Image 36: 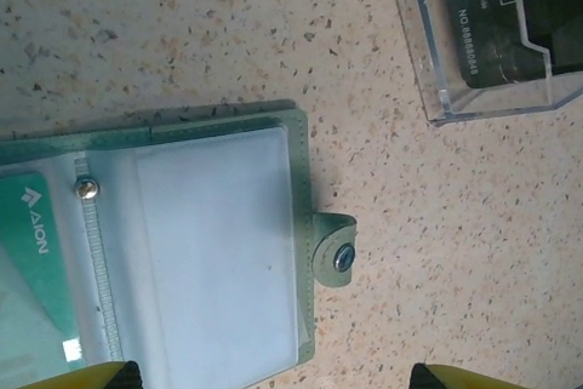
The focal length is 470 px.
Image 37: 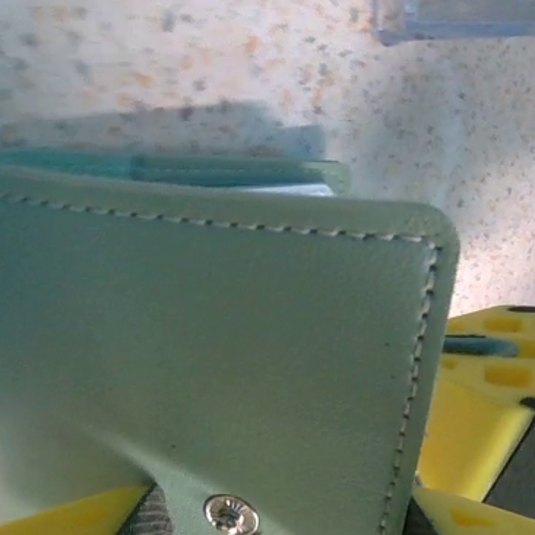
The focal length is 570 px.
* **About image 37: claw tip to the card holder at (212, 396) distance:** 2.6 cm
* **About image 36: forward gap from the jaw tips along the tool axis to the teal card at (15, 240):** 3.9 cm
